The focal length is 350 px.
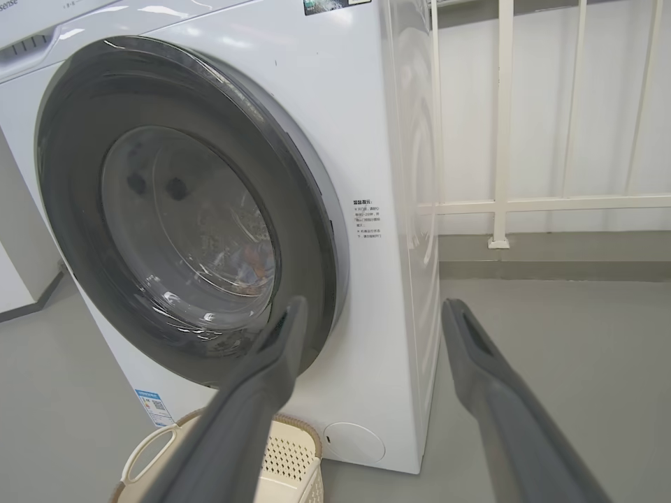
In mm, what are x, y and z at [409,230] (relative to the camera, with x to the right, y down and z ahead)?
(93, -25, 417)

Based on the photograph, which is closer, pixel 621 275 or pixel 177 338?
pixel 177 338

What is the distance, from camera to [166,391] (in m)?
0.658

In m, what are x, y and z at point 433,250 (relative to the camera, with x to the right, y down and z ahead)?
(0.193, -0.001, 0.657)

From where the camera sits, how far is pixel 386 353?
1.452 ft

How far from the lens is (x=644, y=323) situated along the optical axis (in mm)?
768

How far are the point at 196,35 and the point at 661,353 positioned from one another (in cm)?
101.4

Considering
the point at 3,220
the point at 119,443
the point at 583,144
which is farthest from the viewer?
the point at 3,220

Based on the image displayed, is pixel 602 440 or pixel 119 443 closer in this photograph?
pixel 602 440

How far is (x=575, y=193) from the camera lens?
3.250ft

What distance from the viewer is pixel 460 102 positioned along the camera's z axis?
0.984 meters

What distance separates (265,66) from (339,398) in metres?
0.440

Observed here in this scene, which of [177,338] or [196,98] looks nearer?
[196,98]

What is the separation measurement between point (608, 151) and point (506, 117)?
1.067 ft

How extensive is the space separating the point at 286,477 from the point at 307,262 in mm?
427

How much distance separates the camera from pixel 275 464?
58.3cm

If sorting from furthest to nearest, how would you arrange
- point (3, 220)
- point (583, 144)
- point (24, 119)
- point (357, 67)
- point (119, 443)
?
1. point (3, 220)
2. point (583, 144)
3. point (119, 443)
4. point (24, 119)
5. point (357, 67)

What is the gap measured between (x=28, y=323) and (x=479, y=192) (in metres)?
1.757

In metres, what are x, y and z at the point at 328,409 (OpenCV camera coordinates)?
(-0.008, 0.241, 0.523)

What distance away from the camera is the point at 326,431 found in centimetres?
54.5

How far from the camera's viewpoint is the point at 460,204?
3.418 ft

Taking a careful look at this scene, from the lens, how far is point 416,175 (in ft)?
1.515

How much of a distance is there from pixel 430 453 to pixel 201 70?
63.7 cm
